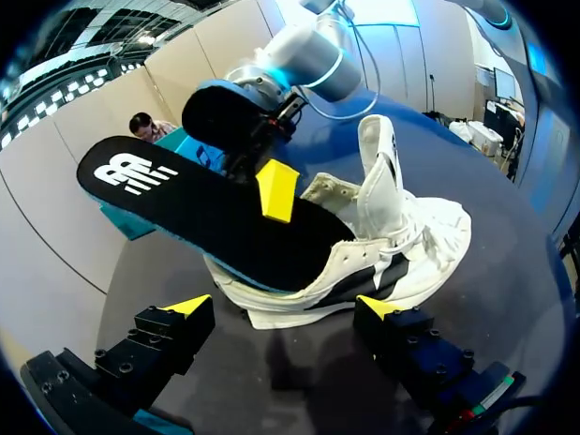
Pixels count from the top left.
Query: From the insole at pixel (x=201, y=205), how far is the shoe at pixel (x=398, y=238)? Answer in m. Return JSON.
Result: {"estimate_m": 0.137}
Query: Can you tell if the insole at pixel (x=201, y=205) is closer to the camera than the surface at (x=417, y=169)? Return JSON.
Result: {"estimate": true}
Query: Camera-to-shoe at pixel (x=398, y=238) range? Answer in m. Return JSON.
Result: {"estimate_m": 0.132}
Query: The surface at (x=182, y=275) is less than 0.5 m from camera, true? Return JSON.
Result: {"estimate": true}
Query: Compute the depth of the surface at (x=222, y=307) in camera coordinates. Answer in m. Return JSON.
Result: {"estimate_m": 0.234}
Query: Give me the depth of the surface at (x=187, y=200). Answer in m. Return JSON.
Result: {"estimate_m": 0.105}
